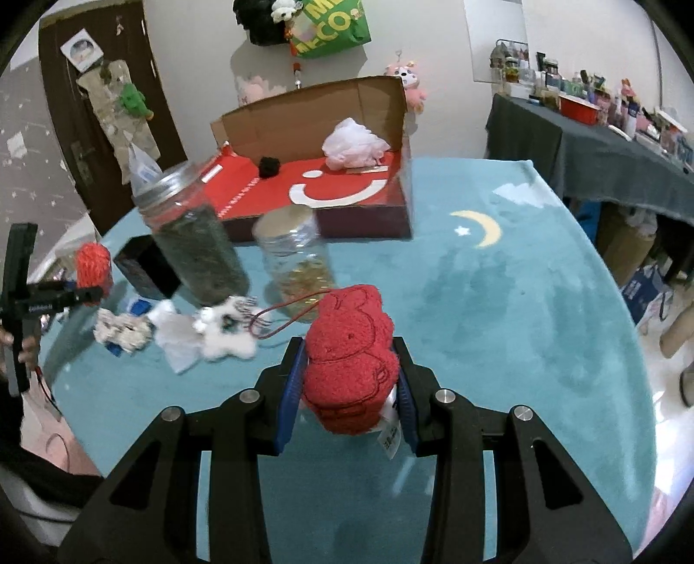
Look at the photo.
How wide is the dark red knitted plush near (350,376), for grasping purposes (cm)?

The dark red knitted plush near (350,376) has a width of 3.4 centimetres.

